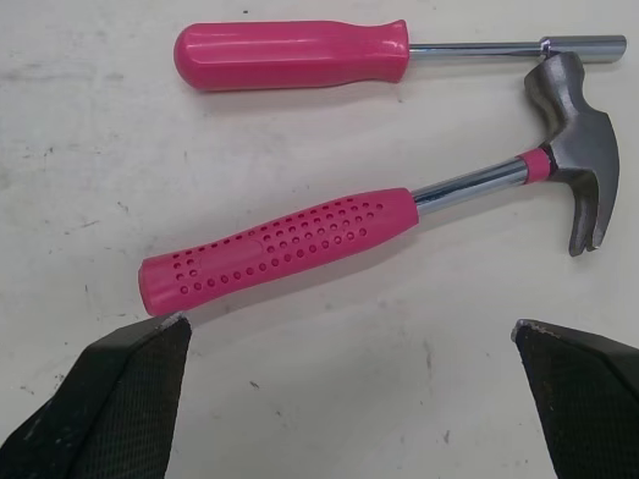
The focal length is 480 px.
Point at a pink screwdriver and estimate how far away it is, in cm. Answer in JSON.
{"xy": [309, 54], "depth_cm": 17.7}
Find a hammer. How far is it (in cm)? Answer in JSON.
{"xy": [578, 155], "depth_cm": 17.8}
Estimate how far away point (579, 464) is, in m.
0.079
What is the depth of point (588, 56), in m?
0.191
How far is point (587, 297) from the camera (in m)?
0.185
